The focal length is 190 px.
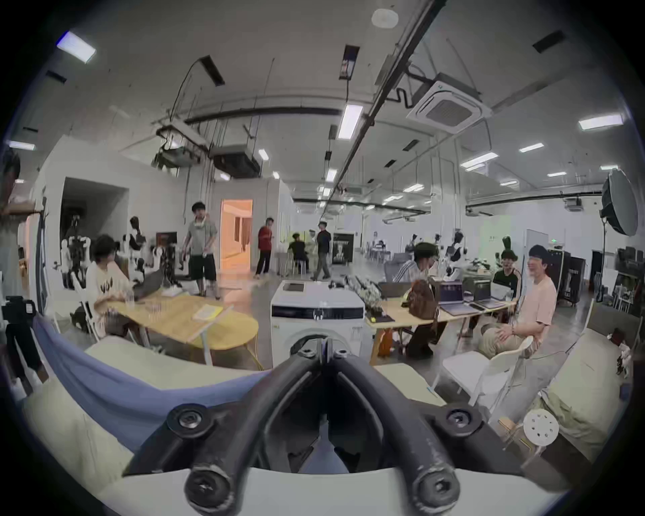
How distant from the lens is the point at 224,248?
585.1 cm

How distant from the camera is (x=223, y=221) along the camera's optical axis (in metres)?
5.728

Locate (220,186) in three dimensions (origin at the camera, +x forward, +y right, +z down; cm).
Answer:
(545.0, -334.0, -234.9)

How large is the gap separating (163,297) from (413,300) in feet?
6.296

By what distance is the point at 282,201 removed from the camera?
20.735ft

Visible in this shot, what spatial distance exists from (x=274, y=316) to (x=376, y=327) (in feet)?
2.068

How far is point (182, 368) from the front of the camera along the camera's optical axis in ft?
2.371

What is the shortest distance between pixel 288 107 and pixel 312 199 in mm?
5258

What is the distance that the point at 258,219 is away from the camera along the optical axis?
5775mm

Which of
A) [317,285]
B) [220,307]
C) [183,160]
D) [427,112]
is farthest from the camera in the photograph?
[183,160]

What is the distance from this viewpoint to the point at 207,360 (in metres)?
0.999

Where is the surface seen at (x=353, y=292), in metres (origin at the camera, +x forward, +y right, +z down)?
(1.435, 0.241, 0.261)

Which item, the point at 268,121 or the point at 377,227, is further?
the point at 377,227

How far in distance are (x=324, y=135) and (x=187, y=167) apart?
4.904 meters

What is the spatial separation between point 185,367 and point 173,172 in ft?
20.717

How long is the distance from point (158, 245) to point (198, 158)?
281.0 centimetres

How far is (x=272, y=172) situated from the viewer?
759.3cm

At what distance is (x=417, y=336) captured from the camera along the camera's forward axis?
179.9 cm

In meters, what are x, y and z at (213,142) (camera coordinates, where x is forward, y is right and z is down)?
(4.404, -3.235, -3.437)

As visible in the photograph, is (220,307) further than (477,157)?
No

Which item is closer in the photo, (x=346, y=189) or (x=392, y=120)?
(x=392, y=120)

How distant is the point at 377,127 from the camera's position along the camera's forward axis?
5.301 metres

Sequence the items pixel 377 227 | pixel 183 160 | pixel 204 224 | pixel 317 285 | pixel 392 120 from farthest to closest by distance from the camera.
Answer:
pixel 377 227
pixel 392 120
pixel 183 160
pixel 204 224
pixel 317 285
